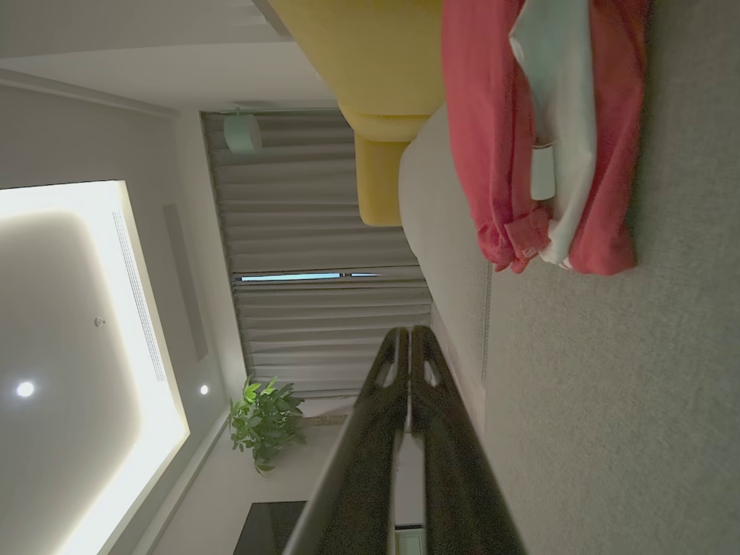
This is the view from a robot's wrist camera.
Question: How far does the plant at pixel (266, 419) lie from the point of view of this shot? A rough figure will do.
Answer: Approximately 336 centimetres.

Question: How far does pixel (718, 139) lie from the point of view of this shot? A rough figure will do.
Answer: Approximately 12 centimetres.

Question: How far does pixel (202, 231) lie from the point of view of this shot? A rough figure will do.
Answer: Approximately 380 centimetres.

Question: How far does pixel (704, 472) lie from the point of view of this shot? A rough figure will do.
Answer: Approximately 12 centimetres.

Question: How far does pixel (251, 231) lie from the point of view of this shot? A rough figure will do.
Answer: Approximately 383 centimetres.

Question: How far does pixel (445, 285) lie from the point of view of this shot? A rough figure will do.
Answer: Approximately 77 centimetres.

